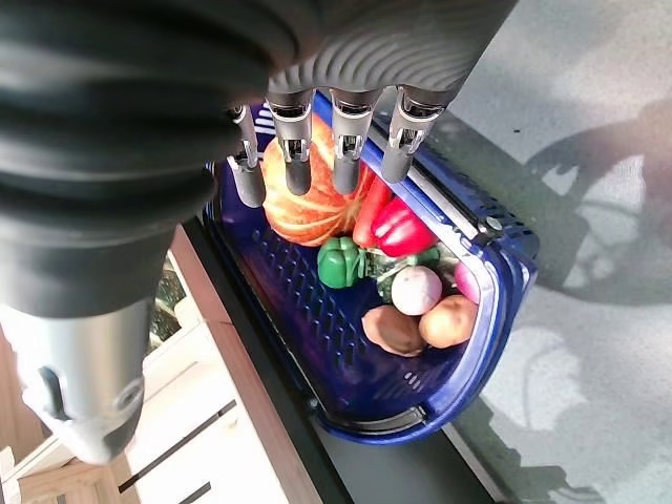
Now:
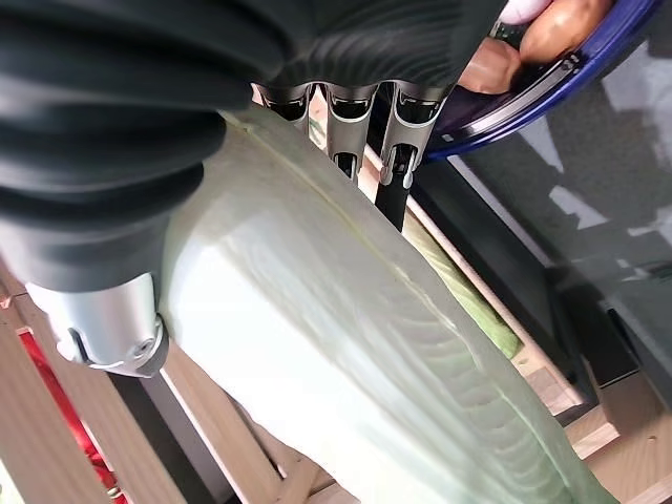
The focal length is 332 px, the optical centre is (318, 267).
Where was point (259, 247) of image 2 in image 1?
out of view
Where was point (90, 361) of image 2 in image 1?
on the gripper
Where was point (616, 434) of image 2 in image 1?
out of view
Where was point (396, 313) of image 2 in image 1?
out of view
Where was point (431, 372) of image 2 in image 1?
out of view
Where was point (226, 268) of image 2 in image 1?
out of view
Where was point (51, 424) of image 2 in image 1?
out of view
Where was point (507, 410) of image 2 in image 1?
out of view
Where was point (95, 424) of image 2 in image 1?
out of view
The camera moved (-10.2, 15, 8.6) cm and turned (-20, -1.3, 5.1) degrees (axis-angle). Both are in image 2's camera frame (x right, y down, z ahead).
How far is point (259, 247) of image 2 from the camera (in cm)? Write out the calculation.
In image 1: out of view, so can't triangulate
Depth by eye ≈ 7.7 cm
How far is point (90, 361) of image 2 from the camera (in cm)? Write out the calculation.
In image 1: it moves with the camera, so can't triangulate
Depth by eye ≈ 8.1 cm
